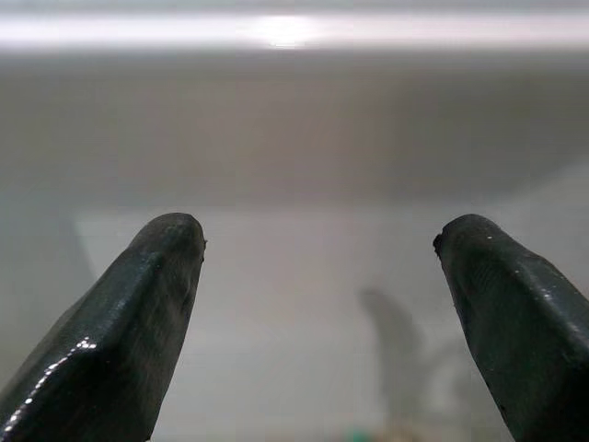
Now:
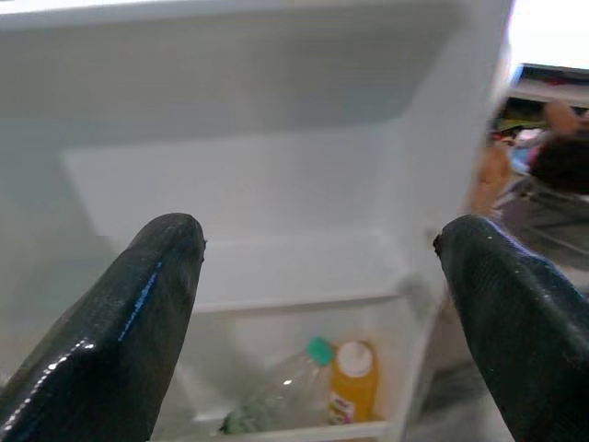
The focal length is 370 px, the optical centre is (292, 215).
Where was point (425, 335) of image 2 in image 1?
out of view
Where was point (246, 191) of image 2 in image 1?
[314, 276]
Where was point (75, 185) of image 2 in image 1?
[83, 257]
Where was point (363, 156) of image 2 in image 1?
hidden
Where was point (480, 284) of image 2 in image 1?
on the gripper
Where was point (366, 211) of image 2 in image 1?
hidden
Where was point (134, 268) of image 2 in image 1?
on the gripper
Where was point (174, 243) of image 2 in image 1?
on the gripper
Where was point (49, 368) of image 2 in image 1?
on the gripper
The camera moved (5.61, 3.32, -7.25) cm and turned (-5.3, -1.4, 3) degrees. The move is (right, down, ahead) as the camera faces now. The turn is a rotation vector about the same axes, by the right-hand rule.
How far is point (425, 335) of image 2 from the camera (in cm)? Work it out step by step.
In image 1: out of view, so can't triangulate
Estimated depth ≈ 30.2 cm
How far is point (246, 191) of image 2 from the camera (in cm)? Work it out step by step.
In image 1: (314, 276)
Lens distortion: small
Corrected for the turn = (314, 276) rotated by (5.3, 1.4, -3) degrees = (325, 240)
Parallax in x = 325 - 246 = 79 px
Pixels from centre = 325 - 292 = 33 px
Depth = (focal length × move right - pixels from centre × move ahead) / parallax = (370 × 5.61 - 33 × (-7.25)) / 79 = (2075.7 - (-239.25)) / 79 = 2314.95 / 79 = 29.3 cm
